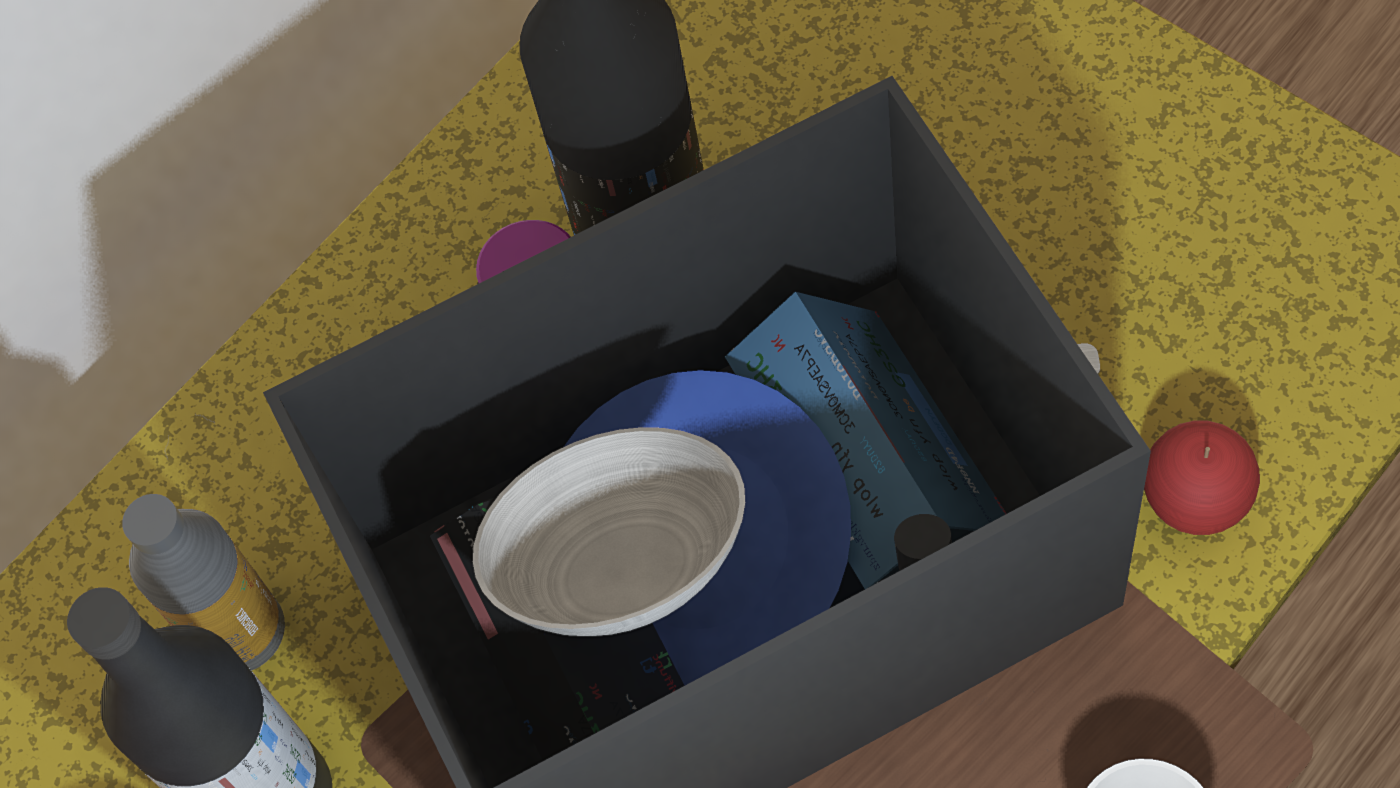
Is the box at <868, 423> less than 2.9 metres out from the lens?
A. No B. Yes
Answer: B
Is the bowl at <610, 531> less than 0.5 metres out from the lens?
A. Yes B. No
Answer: B
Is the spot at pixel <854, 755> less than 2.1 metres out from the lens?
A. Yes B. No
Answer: A
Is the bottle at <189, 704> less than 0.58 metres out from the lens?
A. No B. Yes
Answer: A
